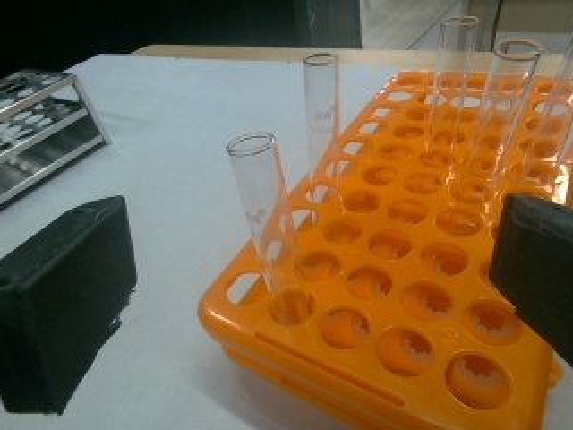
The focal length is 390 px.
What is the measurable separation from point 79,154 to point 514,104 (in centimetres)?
38.2

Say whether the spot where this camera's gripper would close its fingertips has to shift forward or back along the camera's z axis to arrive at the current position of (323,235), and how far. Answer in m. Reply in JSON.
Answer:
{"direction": "forward", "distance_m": 0.065}

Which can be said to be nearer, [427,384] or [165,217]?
[427,384]

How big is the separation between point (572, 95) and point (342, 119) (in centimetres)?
21.0

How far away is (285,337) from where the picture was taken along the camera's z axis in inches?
5.59

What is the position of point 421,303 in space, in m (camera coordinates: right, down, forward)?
(0.051, 0.033, 0.145)

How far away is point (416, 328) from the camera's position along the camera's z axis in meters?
0.135

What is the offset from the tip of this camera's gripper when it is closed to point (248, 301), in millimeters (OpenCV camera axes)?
(-24, 27, 47)

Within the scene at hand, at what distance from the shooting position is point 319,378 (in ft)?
0.432

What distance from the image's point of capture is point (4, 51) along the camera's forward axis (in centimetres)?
79.0

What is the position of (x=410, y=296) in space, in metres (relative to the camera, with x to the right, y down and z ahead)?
(0.047, 0.031, 0.147)

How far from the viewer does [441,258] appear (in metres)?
0.159

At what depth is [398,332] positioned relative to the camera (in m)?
0.137

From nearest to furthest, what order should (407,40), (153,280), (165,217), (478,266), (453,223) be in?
(478,266)
(453,223)
(153,280)
(165,217)
(407,40)

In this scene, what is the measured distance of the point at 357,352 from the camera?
133mm

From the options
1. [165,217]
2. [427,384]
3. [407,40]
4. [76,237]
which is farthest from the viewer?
[407,40]

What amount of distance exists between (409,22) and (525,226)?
291.5 cm

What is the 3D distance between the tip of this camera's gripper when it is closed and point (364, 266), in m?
0.054

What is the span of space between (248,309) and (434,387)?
7.2 centimetres

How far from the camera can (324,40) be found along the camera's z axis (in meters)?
1.783

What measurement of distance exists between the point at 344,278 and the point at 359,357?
0.111 feet

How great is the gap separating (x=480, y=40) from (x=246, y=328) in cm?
154.6

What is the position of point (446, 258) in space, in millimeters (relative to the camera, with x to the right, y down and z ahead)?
(65, 18, 158)

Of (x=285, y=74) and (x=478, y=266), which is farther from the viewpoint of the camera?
(x=285, y=74)

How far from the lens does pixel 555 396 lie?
15.8 cm

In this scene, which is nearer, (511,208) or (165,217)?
(511,208)

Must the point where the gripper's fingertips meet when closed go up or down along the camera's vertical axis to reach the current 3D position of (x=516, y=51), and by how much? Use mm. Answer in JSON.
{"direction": "up", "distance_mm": 66}
